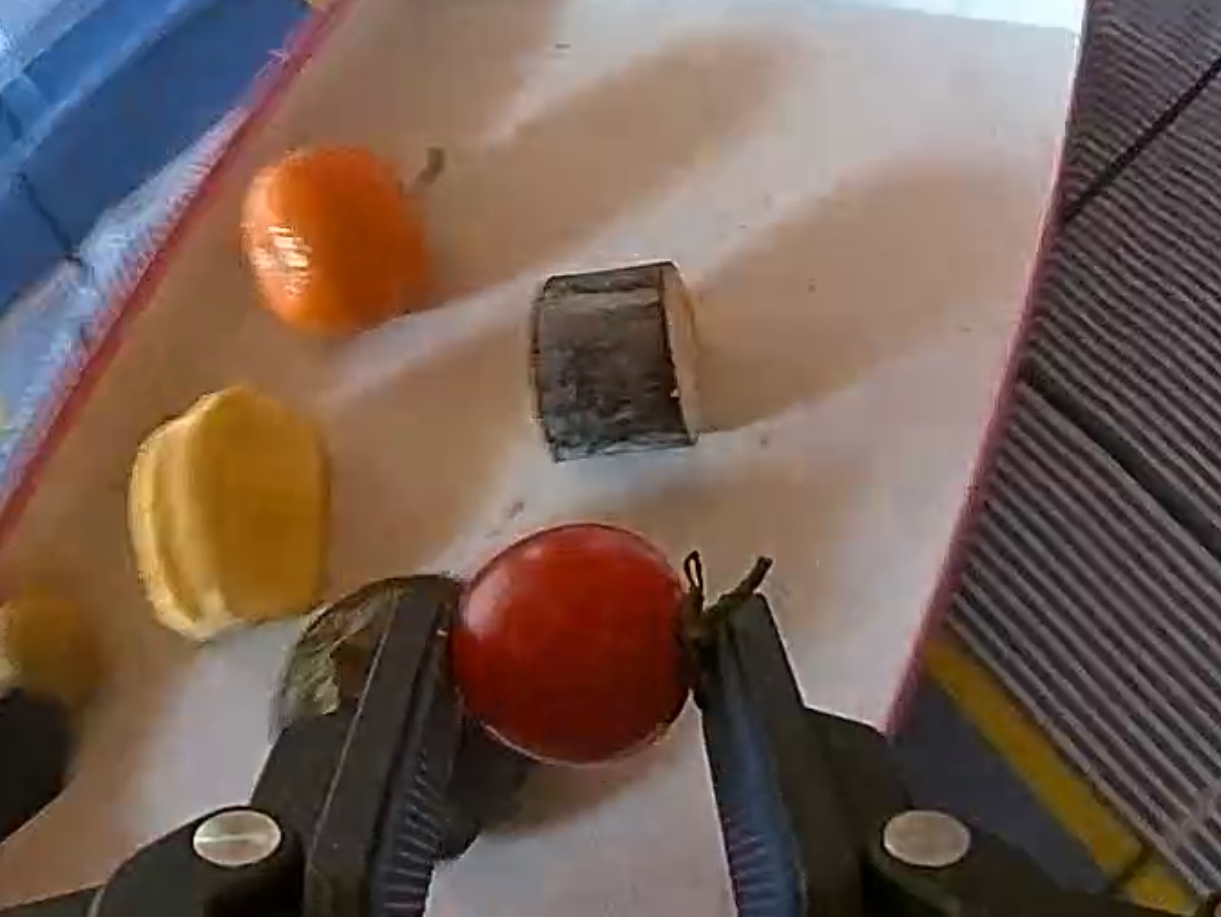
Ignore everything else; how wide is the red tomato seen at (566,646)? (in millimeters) Close to 24 mm.
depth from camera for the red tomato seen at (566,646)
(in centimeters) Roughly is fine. I'd estimate 11 cm.
